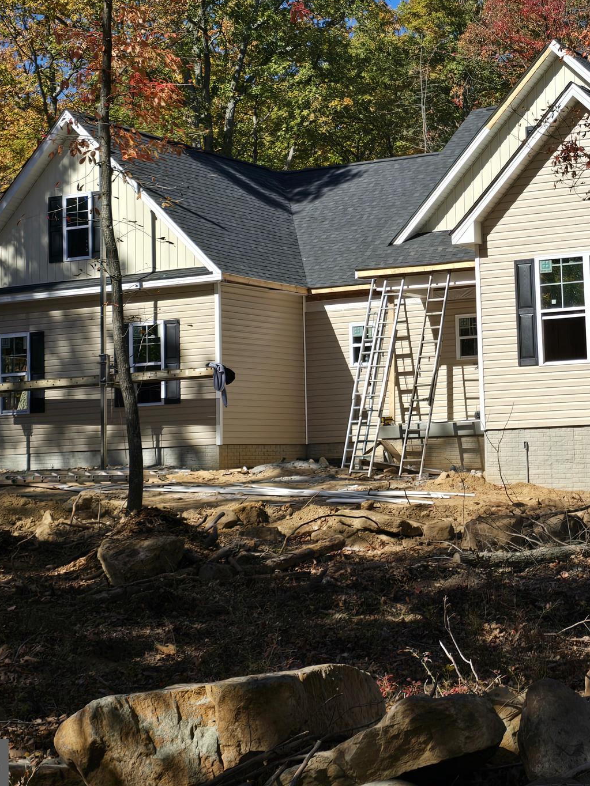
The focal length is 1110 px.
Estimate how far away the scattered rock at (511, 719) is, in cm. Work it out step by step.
Edges: (507, 686), (501, 748)
Real span ≈ 30.8 cm
Span in the image = √((507 − 501)² + (748 − 686)²) = 62 px
Distance = focal length × real span / span in the image = 1110 × 30.8 / 62 = 551.4 cm
